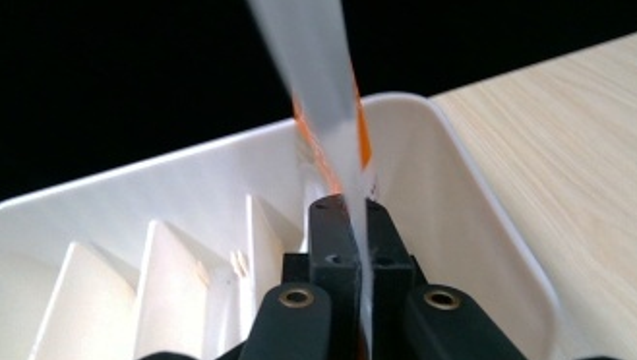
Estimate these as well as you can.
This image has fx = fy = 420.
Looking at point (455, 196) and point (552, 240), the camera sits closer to point (455, 196).
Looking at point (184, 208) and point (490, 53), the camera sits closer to point (184, 208).
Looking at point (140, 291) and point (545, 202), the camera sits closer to point (140, 291).
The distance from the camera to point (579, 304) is 20.3 cm.
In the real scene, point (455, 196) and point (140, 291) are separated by 14.5 cm, point to point.
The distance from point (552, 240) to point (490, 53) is 78.4 cm.
